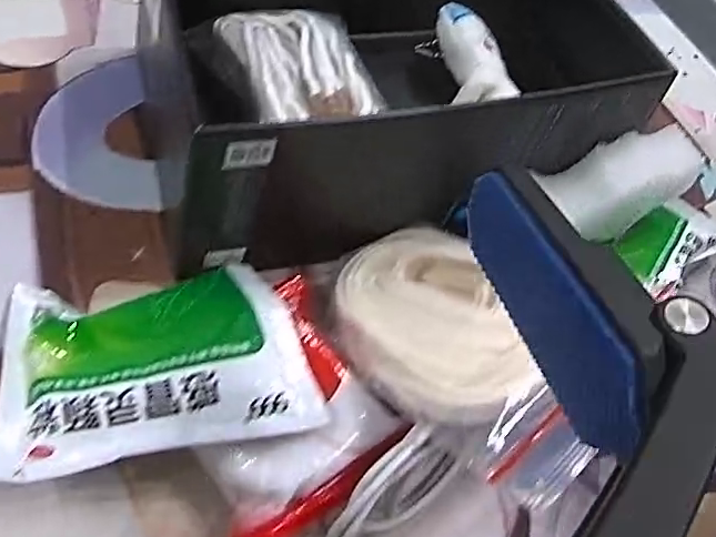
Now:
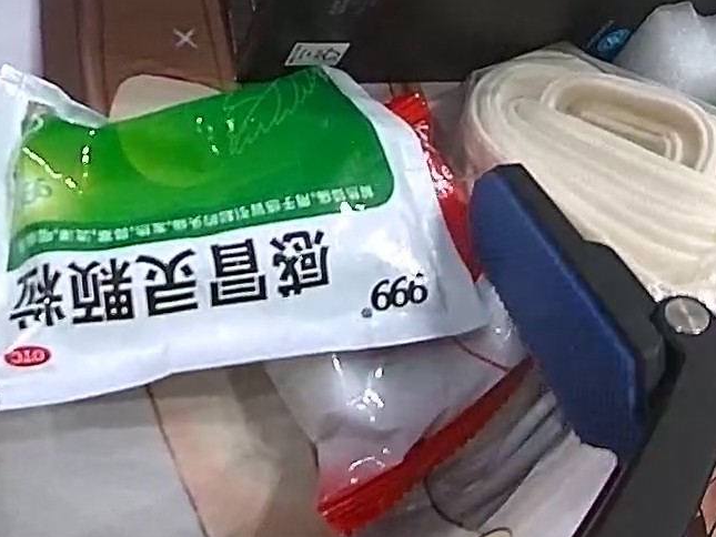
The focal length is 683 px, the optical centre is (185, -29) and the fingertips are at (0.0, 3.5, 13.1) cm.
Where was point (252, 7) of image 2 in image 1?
[178, 230]
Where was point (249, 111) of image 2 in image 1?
[170, 302]
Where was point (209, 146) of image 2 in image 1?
[144, 325]
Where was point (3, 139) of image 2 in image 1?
[20, 331]
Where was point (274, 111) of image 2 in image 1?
[187, 300]
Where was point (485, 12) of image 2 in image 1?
[340, 215]
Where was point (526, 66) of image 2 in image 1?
[383, 246]
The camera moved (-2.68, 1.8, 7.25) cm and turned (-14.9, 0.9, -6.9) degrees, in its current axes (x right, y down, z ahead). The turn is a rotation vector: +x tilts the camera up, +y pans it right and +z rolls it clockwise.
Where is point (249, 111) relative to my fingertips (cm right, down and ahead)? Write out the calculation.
In image 1: (170, 302)
Lens distortion: significant, but it mostly cancels in the depth
Corrected for the turn = (170, 302) rotated by (14.9, -0.9, 6.9) degrees = (135, 99)
Disparity in x = 135 − 249 = -114 px
Pixels from centre = 135 − 185 = -50 px
Depth = (focal length × move right − pixels from centre × move ahead) / disparity = (683 × (-2.68) − (-50) × 7.25) / (-114) = (-1830.44 − (-362.5)) / (-114) = -1467.94 / (-114) = 12.9 cm
Right of the camera = (x − centre x) × depth / focal length = (249 − 185) × 12.9 / 683 = 1.2 cm
Down from the camera = (y − centre y) × depth / focal length = (111 − (-29)) × 12.9 / 683 = 2.6 cm
From the fingertips = (right, down, depth) − fingertips = (1.2, 2.6, 12.9) − (0.0, 3.5, 13.1) = (1.2, -0.9, -0.2) cm
Would the fingertips close on that exact spot? yes
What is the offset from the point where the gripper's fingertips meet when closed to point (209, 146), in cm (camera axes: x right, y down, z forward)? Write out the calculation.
In image 1: (144, 325)
Lens distortion: too large to triangulate
Estimated depth ≈ 11.3 cm
Right of the camera = (x − centre x) × depth / focal length = (209 − 185) × 11.3 / 683 = 0.4 cm
Down from the camera = (y − centre y) × depth / focal length = (146 − (-29)) × 11.3 / 683 = 2.9 cm
From the fingertips = (right, down, depth) − fingertips = (0.4, 2.9, 11.3) − (0.0, 3.5, 13.1) = (0.4, -0.6, -1.8) cm
Would the fingertips close on that exact spot? yes
